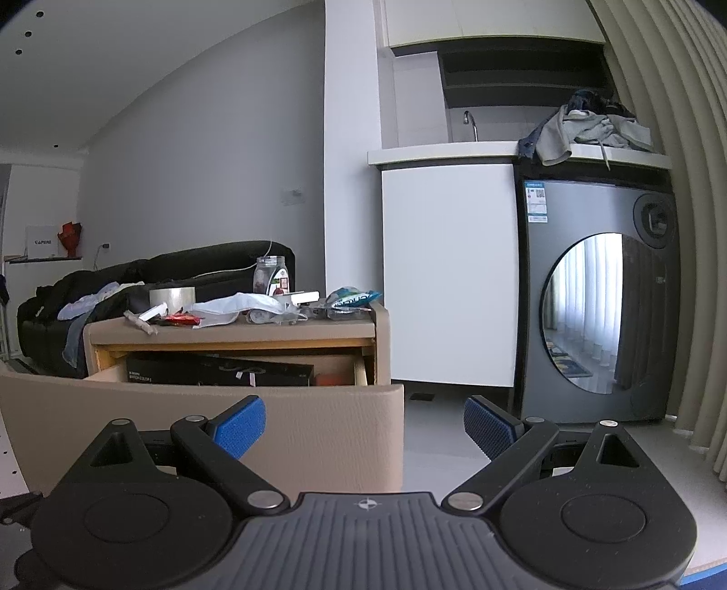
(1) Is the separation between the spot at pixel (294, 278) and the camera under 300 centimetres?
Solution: Yes.
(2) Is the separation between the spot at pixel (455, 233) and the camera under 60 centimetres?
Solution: No.
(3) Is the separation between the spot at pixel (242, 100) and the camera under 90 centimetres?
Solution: No.
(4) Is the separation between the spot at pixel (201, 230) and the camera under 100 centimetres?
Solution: No.
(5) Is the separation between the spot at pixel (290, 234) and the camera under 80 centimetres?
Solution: No.
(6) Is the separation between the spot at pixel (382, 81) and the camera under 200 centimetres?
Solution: Yes.
